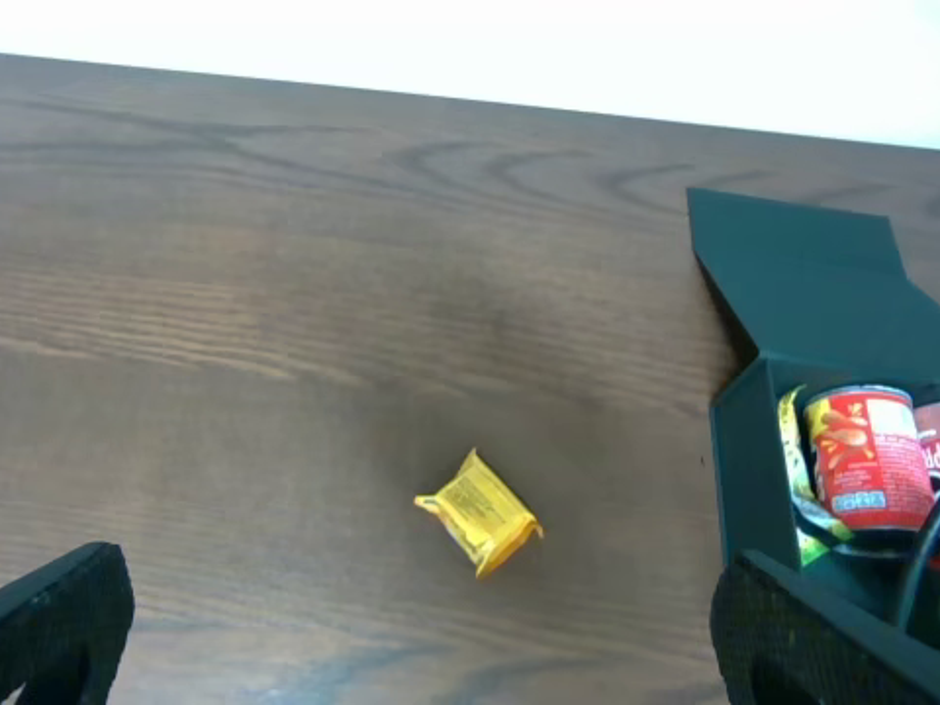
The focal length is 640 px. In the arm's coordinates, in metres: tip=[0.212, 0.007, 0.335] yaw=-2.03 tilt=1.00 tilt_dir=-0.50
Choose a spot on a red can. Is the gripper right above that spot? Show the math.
Red can: pixel (872, 480)
Where the gripper would land: (378, 694)
Gap right in the image ≈ 0.316 m
Gap up in the image ≈ 0.121 m
Image right, in the arm's axes = (cos(yaw), sin(yaw)) = (cos(-2.03), sin(-2.03)) = (-0.443, -0.896)
Image up, in the arm's axes = (-sin(yaw), cos(yaw)) = (0.896, -0.443)
Move = gap right * image right + gap up * image up = 0.316 * (-0.443, -0.896) + 0.121 * (0.896, -0.443) = (-0.032, -0.337) m
Target = tip + move = (0.212, 0.007) + (-0.032, -0.337) = (0.180, -0.330) m
Length of the move = sqrt((-0.032)^2 + (-0.337)^2) = 0.339 m
Lined up (within 0.02 m)? 0.339 >= 0.02, so no
